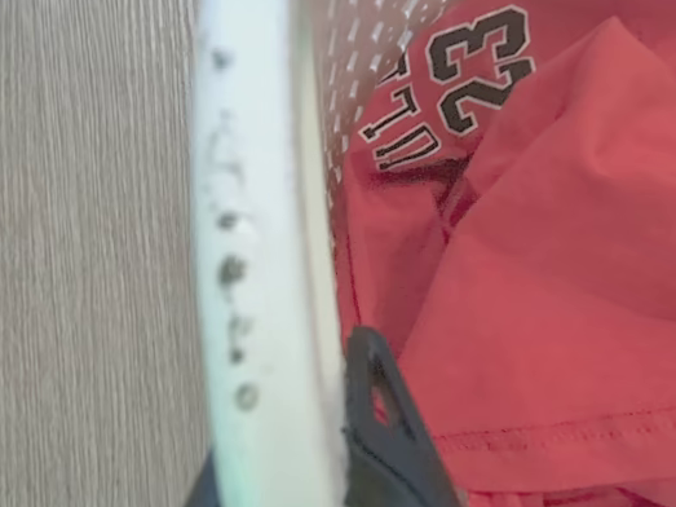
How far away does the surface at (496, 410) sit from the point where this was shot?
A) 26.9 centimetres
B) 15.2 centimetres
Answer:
B
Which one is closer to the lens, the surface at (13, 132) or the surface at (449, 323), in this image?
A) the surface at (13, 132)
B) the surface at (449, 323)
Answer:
B
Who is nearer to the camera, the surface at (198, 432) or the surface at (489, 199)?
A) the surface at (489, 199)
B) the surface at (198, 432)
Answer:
A
